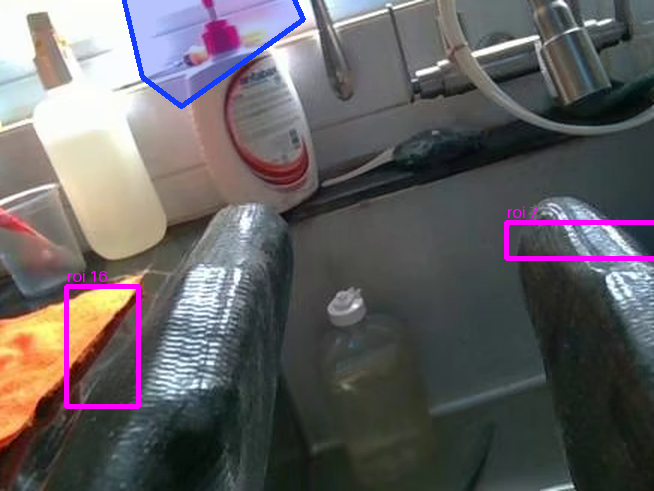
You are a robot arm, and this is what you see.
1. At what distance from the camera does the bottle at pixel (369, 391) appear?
~18.9 in
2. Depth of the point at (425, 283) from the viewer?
~19.9 in
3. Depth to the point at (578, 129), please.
~17.5 in
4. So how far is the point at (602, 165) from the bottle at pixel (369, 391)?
~10.3 in
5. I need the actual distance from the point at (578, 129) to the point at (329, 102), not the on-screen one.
~8.3 in
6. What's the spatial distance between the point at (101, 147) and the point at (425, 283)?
~11.4 in
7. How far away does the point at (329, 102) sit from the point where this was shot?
~20.6 in
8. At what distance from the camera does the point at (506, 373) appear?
~21.1 in
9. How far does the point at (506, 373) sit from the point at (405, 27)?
~12.5 in
